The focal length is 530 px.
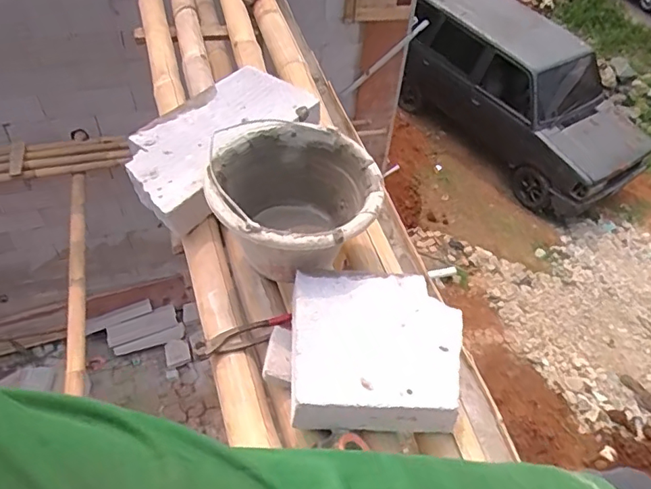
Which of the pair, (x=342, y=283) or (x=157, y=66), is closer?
(x=342, y=283)

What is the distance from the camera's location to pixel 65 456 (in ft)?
0.643

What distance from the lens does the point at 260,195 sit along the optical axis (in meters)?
0.884

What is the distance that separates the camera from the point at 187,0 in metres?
1.614

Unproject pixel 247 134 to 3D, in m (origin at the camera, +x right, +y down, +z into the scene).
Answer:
(-0.121, -0.170, 0.805)

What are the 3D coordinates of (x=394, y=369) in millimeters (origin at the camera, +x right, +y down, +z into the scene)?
(84, 153, 659)

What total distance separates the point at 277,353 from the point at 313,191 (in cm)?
29.0

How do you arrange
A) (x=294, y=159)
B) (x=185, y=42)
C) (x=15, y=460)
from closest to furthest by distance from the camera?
(x=15, y=460) < (x=294, y=159) < (x=185, y=42)

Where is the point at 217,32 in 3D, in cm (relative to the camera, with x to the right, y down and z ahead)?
(-29.3, -57.7, 139.9)

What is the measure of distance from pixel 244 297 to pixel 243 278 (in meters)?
0.036

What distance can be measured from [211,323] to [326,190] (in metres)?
0.285

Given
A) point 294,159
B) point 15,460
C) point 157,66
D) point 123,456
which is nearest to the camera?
point 15,460

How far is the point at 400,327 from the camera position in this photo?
698 mm

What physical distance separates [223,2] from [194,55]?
37.6 centimetres

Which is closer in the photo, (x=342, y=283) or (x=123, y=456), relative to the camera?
(x=123, y=456)

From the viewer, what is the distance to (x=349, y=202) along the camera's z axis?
845 millimetres

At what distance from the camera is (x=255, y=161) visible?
2.792 feet

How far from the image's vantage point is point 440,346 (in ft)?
2.253

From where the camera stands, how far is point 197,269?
845 millimetres

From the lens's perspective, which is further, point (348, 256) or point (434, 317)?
point (348, 256)

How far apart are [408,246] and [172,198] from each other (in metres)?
1.045

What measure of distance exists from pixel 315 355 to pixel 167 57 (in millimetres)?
839

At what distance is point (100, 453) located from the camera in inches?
8.09
